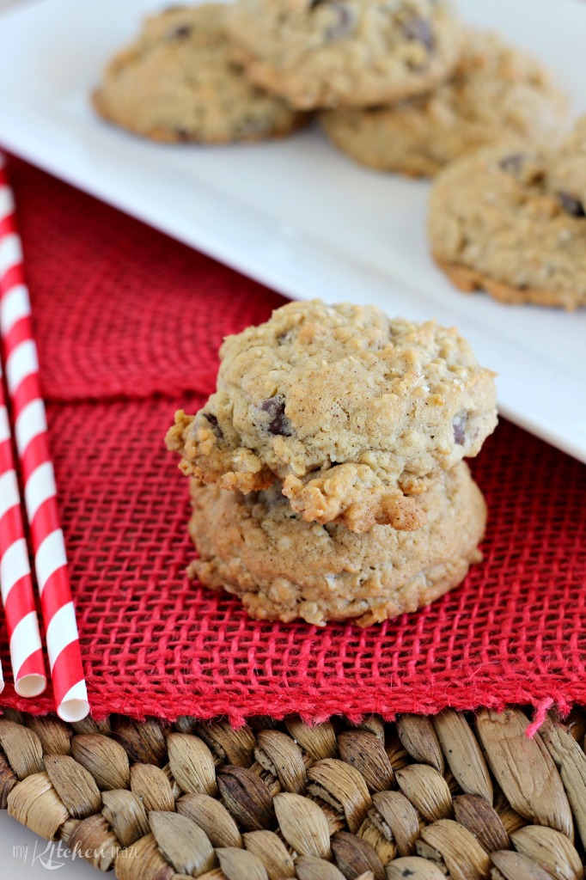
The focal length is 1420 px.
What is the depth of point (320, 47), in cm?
38.5
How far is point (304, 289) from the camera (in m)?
0.36
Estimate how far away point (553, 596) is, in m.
0.31
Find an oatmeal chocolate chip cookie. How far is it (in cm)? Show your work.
Position in the image: (338, 413)
Endpoints: (170, 430), (491, 400)
Apparent span = sqrt((491 - 170)**2 + (430 - 400)**2) = 322 px
Actual span ~ 6.3 cm
Distance = focal length * actual span / apparent span = 1420 * 6.3 / 322 = 27.8 cm
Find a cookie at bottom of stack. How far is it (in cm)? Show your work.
Position in the image: (334, 553)
Endpoints: (192, 563), (479, 553)
Apparent span = sqrt((479 - 192)**2 + (563 - 553)**2) = 287 px
Actual span ~ 6.0 cm
Distance = focal length * actual span / apparent span = 1420 * 6.0 / 287 = 29.7 cm
